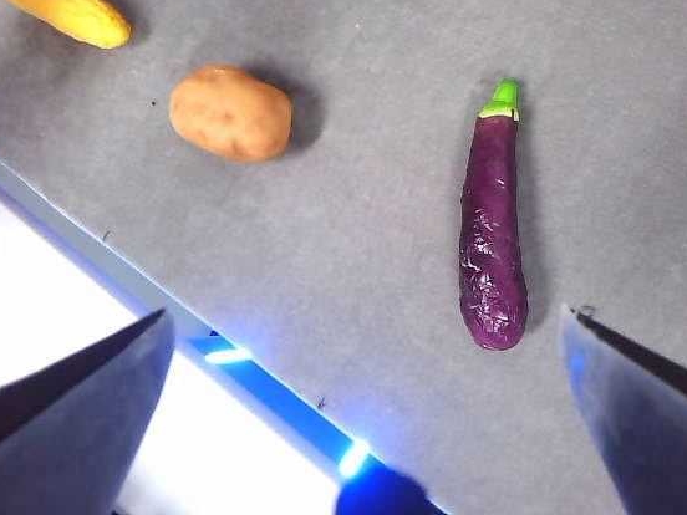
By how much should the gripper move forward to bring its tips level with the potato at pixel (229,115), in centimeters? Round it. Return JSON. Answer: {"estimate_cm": 25}
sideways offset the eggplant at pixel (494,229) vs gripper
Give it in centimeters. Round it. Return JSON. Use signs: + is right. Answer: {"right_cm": 7}
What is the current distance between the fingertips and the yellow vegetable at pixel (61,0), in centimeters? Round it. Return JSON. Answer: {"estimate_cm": 43}
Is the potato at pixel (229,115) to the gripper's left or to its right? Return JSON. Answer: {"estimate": "left"}
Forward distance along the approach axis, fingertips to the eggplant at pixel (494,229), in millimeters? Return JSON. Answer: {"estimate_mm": 200}
